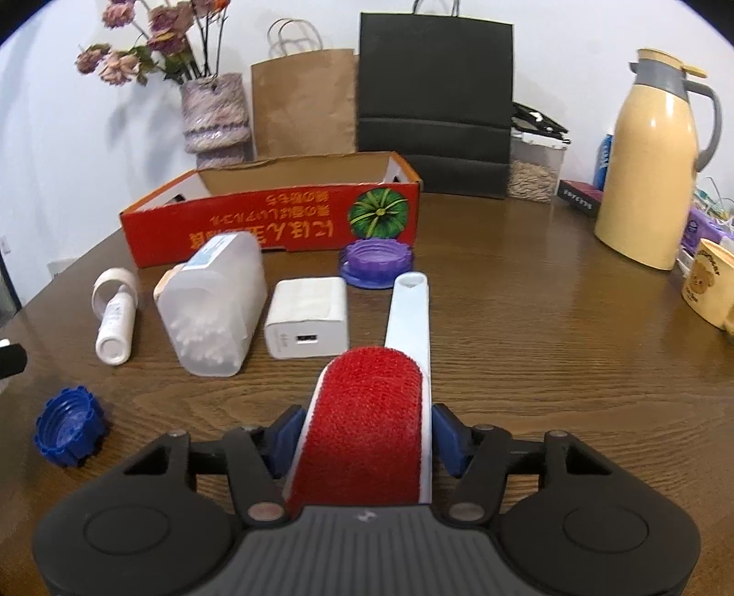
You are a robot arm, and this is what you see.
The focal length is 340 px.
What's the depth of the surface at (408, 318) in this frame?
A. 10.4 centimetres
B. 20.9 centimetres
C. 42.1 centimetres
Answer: B. 20.9 centimetres
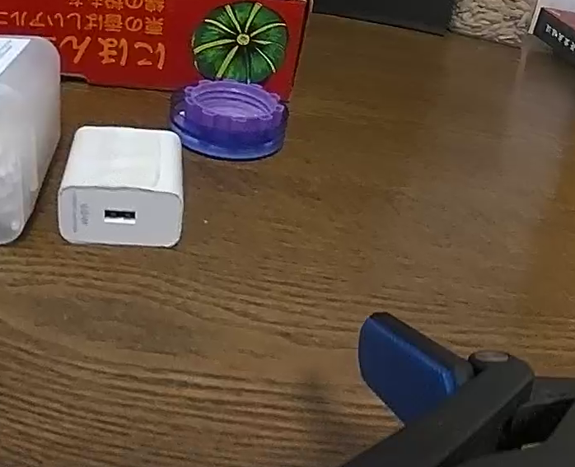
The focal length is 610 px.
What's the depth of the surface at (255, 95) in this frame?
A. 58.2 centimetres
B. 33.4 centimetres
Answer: B. 33.4 centimetres
